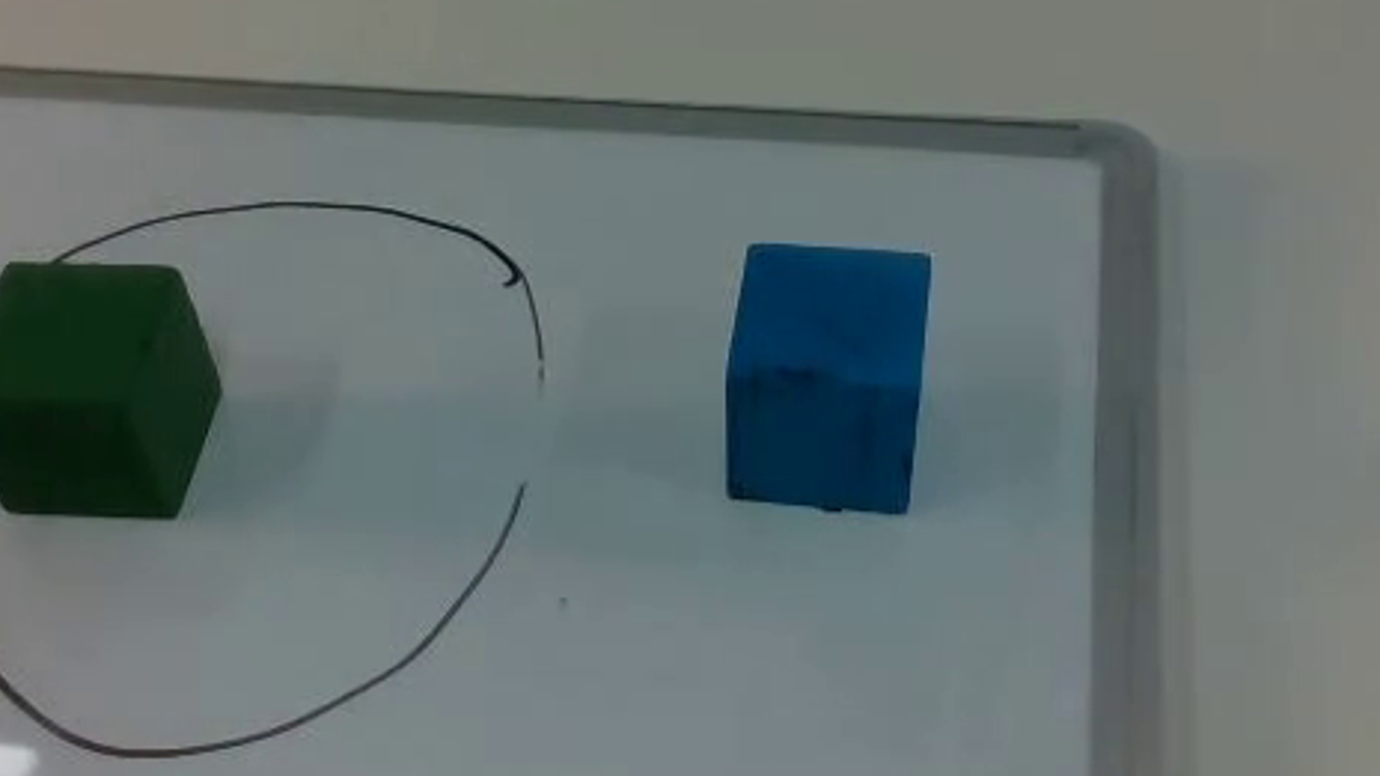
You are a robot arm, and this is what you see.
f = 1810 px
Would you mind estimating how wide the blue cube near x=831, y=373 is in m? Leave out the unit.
0.047
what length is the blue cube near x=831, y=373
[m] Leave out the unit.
0.068
